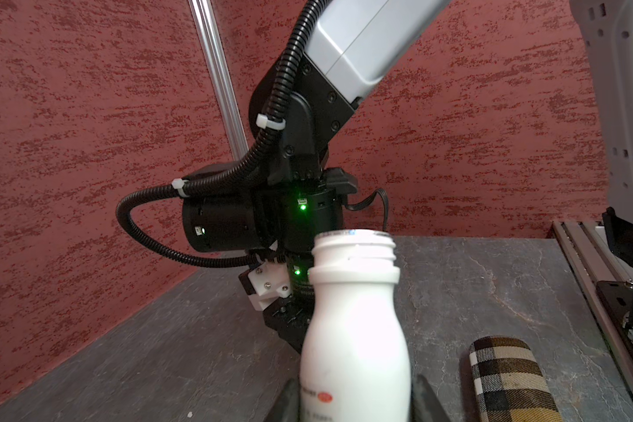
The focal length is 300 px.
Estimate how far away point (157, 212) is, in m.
0.602
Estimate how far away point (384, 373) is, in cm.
7.9
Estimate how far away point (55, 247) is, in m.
0.455
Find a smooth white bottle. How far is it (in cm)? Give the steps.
Location: (353, 319)
Opposite edges: (300, 359), (409, 359)
Apparent size = 409 − 300 = 109 px
Physical size ≈ 3.1 cm
Distance = focal length × physical size ÷ apparent size = 300 × 3.1 ÷ 109 = 8.5 cm
